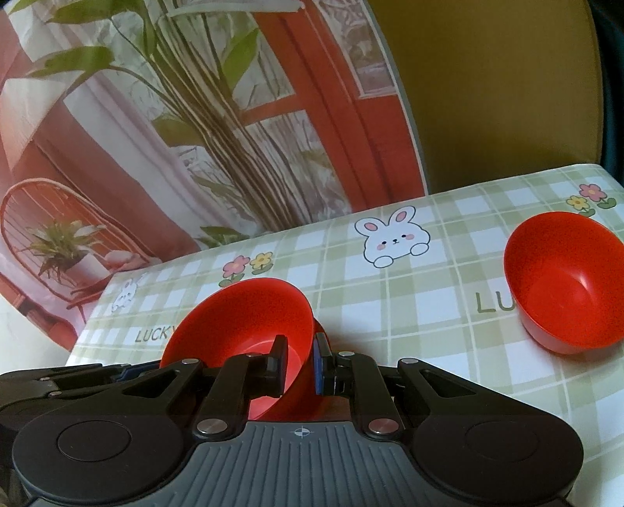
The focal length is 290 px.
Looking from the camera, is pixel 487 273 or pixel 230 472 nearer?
pixel 230 472

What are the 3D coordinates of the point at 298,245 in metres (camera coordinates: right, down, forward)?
(0.003, -0.031, 0.363)

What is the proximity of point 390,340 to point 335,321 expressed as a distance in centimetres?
5.6

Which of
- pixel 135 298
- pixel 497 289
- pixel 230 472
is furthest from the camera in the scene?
pixel 135 298

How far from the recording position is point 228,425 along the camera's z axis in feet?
0.184

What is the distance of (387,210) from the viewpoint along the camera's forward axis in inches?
13.51

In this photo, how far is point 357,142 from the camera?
324mm

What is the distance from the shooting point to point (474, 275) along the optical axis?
0.224 metres

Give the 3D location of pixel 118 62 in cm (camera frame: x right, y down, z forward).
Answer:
(-22.4, -26.1, 24.6)

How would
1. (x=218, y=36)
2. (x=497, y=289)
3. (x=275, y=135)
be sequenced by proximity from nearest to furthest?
(x=497, y=289) < (x=218, y=36) < (x=275, y=135)

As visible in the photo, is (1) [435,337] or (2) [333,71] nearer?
(1) [435,337]

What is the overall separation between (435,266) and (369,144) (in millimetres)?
170

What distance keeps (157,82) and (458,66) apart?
1.208 ft

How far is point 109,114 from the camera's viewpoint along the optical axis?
0.303 m

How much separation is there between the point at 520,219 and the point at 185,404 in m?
0.323

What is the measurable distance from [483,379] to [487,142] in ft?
1.060

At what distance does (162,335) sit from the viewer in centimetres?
35.5

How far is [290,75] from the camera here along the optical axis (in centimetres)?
27.2

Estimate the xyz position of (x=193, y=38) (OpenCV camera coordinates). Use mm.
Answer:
(-116, -260, 236)

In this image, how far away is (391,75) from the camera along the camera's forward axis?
0.828 feet

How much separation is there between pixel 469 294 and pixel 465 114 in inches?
9.84

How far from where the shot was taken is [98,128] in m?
0.317

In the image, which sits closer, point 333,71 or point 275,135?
point 333,71
